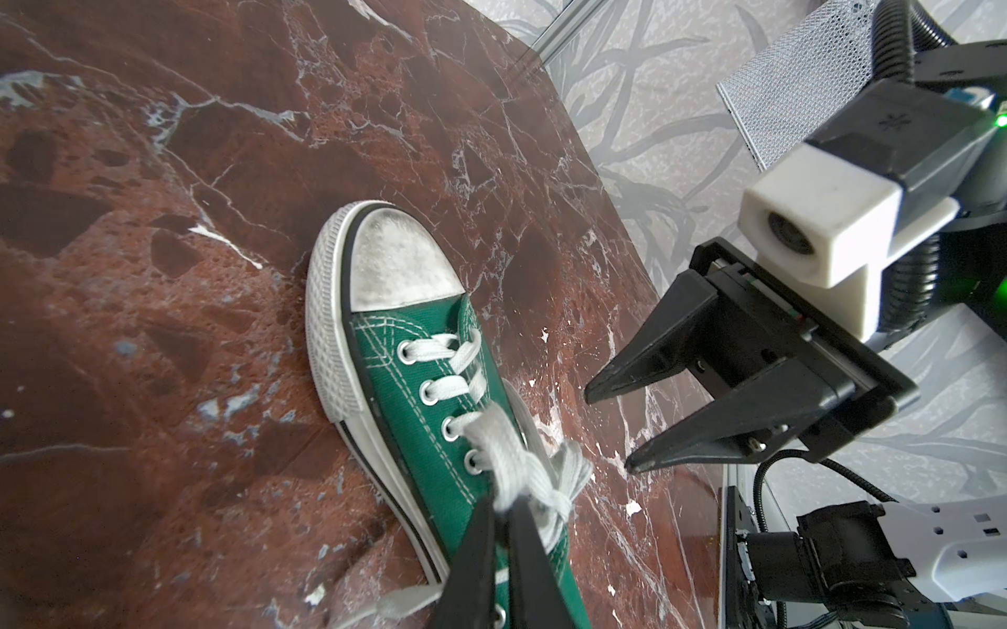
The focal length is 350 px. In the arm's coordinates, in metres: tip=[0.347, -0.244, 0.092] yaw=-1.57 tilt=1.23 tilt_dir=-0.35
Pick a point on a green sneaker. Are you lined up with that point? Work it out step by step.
Green sneaker: at (435, 424)
Where the gripper would land if lowered vertically: (352, 541)
Gap right in the image ≈ 0.009 m
Gap up in the image ≈ 0.038 m
Image right, in the arm's axes = (cos(yaw), sin(yaw)) = (cos(-1.57), sin(-1.57)) = (0.001, -1.000)
Image up, in the arm's axes = (-sin(yaw), cos(yaw)) = (1.000, 0.001)
Move = gap right * image right + gap up * image up = 0.009 * (0.001, -1.000) + 0.038 * (1.000, 0.001) = (0.038, -0.009) m
Target = tip + move = (0.347, -0.244) + (0.038, -0.009) = (0.385, -0.253) m
Distance to move = sqrt(0.038^2 + (-0.009)^2) = 0.039 m
Lined up (within 0.02 m)? 0.039 >= 0.02, so no
